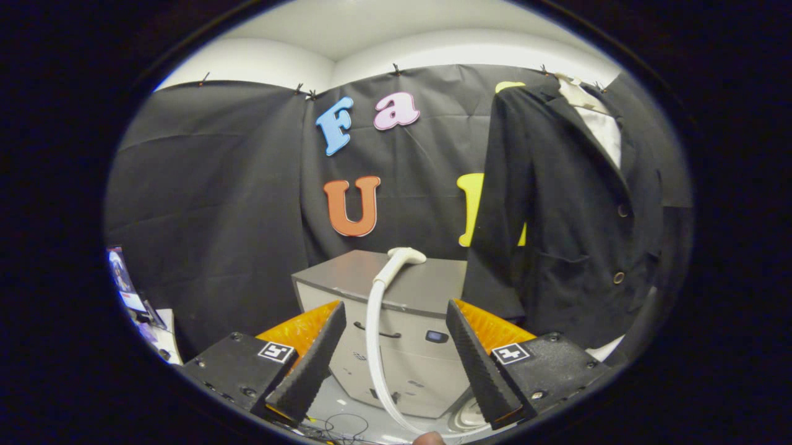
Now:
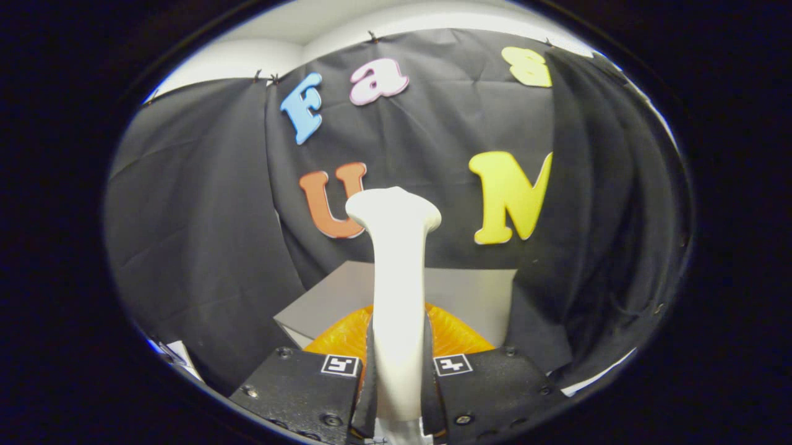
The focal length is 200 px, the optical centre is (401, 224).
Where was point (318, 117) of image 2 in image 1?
[347, 136]
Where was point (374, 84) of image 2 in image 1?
[393, 114]
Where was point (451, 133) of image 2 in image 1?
[446, 158]
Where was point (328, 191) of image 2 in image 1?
[347, 197]
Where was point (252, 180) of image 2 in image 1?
[284, 178]
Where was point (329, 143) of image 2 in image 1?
[353, 158]
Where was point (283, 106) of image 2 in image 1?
[318, 121]
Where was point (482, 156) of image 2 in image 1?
[468, 176]
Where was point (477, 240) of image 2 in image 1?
[461, 242]
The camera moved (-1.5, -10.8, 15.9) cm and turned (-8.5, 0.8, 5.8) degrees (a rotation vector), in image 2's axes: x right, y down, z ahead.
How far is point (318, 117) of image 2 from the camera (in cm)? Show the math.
In image 1: (347, 136)
Lens distortion: too large to triangulate
Depth by eye ≈ 54.9 cm
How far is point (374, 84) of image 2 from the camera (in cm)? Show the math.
In image 1: (393, 114)
Lens distortion: too large to triangulate
Depth by eye ≈ 47.0 cm
